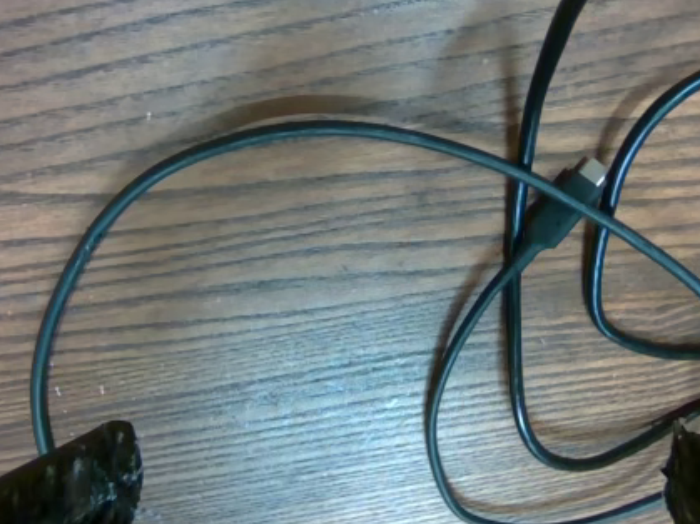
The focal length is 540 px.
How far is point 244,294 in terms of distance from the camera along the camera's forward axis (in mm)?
173

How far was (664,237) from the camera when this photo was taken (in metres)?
0.172

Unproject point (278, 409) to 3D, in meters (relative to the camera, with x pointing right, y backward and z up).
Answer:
(-0.024, -0.188, -0.050)

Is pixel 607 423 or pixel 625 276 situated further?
pixel 607 423

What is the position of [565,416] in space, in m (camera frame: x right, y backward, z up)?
(0.081, -0.195, -0.058)

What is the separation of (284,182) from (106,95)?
0.051 m

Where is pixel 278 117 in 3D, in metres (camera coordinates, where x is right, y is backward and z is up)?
(-0.020, -0.155, 0.040)

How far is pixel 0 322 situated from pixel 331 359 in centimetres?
9.8

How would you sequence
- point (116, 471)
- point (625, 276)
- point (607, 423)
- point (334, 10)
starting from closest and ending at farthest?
point (116, 471), point (334, 10), point (625, 276), point (607, 423)

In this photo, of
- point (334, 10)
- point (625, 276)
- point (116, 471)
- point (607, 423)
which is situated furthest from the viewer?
point (607, 423)

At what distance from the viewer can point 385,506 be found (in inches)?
8.09

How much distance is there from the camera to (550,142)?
0.159 metres

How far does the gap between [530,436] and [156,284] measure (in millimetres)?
137

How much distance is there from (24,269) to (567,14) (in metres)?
0.170

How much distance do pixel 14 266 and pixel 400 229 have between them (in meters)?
0.112

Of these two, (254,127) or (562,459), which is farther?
(562,459)

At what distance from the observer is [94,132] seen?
0.154 metres

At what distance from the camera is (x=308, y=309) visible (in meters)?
0.175

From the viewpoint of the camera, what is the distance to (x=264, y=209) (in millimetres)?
163

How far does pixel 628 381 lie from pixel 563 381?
0.086 feet

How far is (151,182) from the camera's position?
0.514ft

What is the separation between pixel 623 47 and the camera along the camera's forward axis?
150 mm

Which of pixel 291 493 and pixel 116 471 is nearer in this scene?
pixel 116 471
